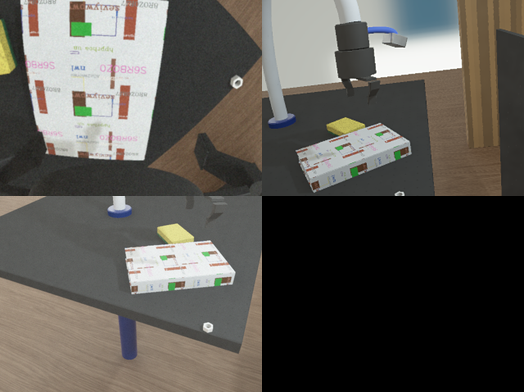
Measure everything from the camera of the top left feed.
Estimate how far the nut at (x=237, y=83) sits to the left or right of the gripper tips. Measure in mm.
Right by 170 mm
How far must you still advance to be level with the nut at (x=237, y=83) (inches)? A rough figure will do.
6 in
